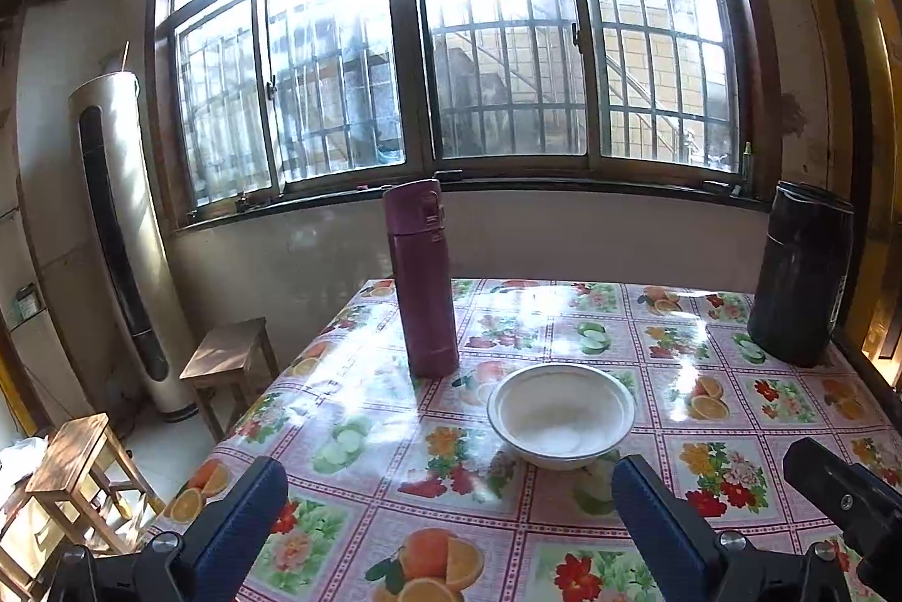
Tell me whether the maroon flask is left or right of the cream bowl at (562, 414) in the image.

left

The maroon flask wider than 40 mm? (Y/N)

Y

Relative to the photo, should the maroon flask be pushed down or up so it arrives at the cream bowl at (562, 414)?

down

